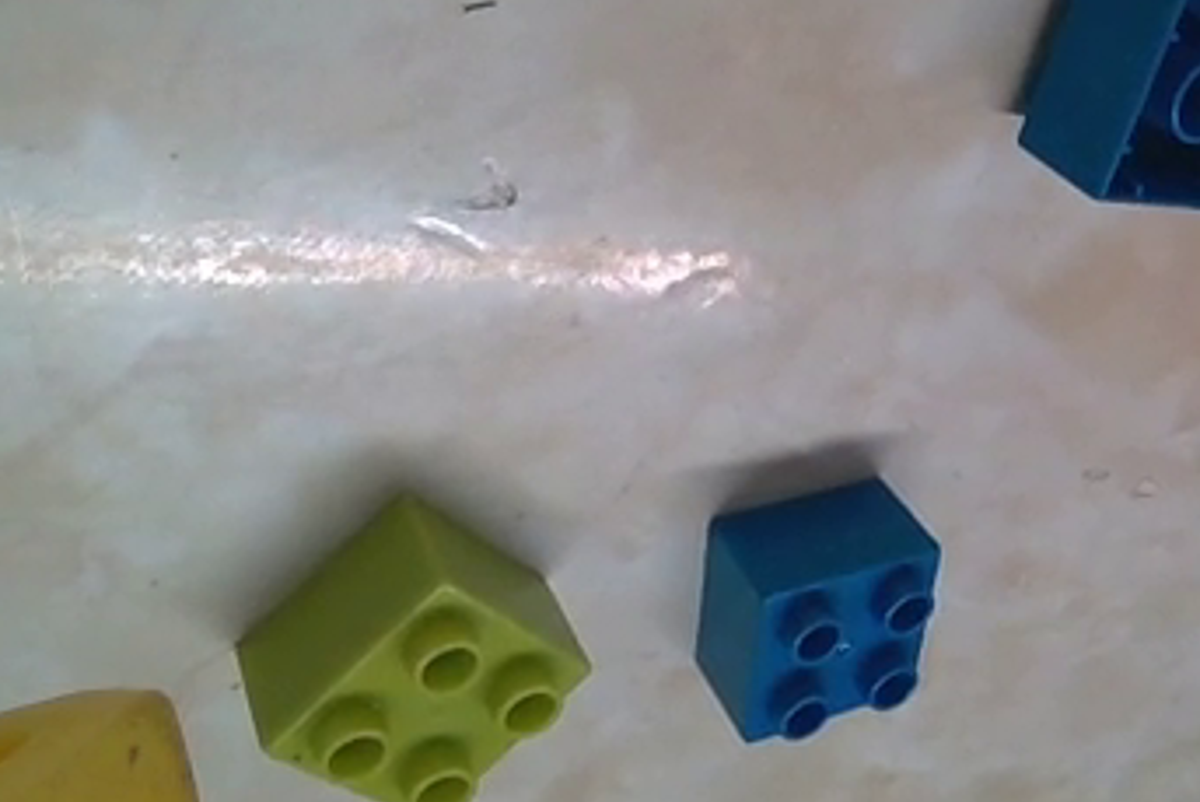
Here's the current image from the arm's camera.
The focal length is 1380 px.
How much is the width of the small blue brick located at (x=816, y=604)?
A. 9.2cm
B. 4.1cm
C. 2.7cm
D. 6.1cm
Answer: B
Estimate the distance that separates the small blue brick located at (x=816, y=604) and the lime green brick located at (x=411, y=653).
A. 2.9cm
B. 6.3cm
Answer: B
